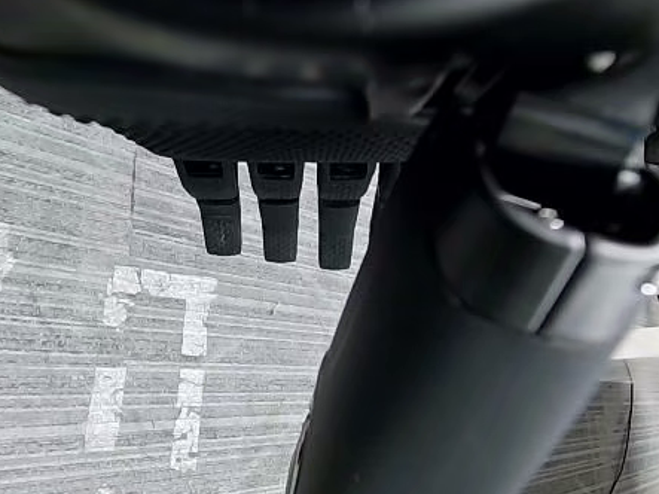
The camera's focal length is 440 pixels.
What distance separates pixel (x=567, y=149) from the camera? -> 4.8 cm
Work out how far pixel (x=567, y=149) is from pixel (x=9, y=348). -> 62.1 cm
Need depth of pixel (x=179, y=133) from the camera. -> 6.9 cm
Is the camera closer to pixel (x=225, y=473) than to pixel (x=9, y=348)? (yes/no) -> no
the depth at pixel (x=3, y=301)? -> 50.5 cm
